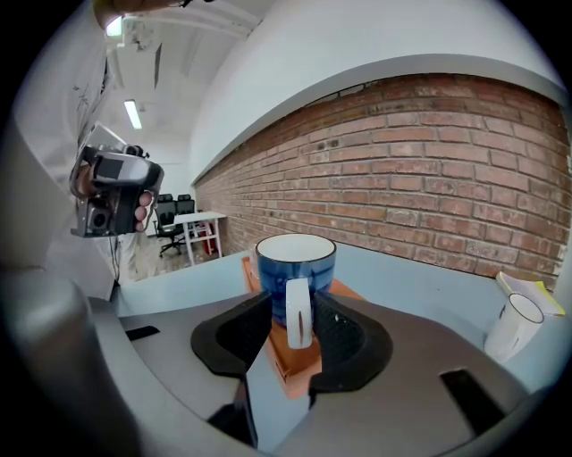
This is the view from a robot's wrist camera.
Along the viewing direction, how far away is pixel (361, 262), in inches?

15.9

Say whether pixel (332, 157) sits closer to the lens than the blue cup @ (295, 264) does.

Nope.

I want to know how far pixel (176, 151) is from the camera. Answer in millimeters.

2673

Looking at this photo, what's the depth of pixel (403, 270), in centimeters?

33.4

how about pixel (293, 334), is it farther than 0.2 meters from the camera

Nope.

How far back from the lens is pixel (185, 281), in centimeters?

29.7

